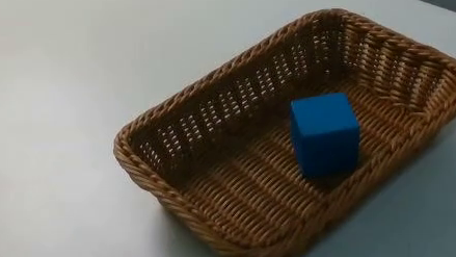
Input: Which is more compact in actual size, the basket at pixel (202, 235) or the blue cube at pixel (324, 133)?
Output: The blue cube.
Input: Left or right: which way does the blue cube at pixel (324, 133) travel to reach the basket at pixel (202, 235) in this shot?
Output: Left.
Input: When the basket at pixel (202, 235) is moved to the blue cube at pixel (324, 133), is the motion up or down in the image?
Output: Up.
